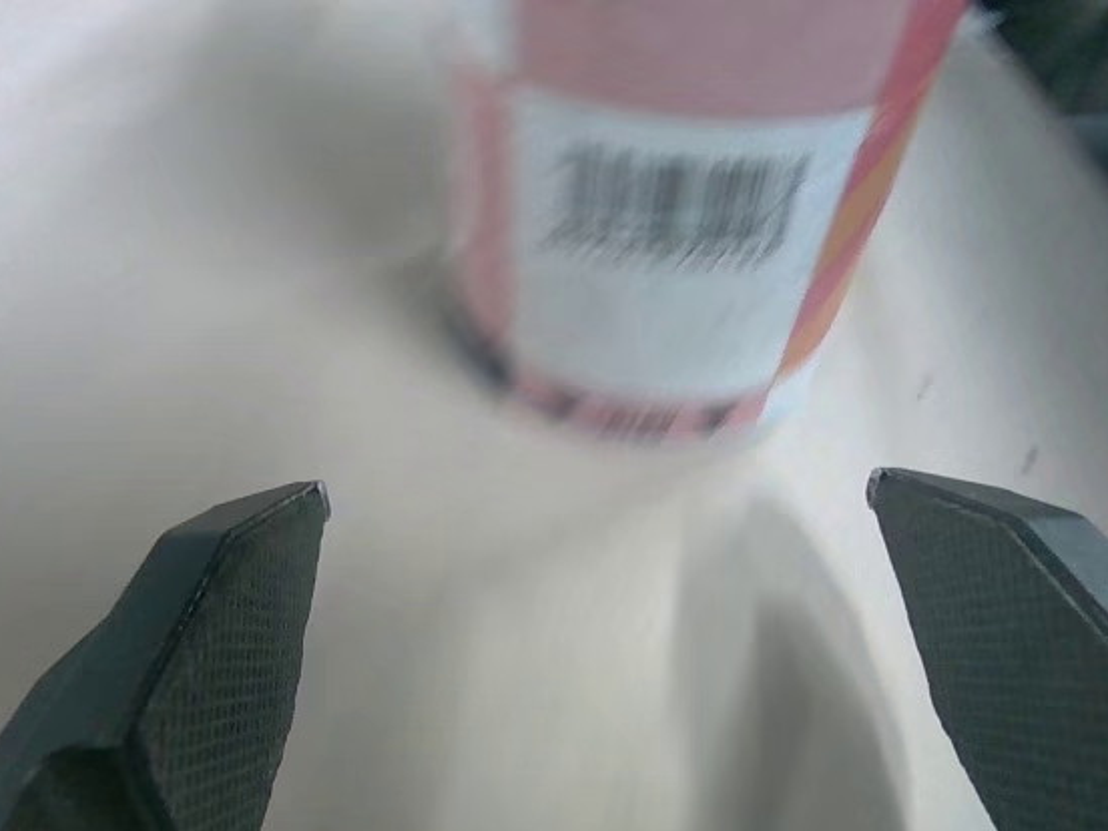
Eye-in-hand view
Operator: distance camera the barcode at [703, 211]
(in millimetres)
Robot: It's roughly 86 mm from the lens.
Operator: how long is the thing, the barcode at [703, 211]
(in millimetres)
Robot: I make the barcode at [703, 211] about 26 mm.
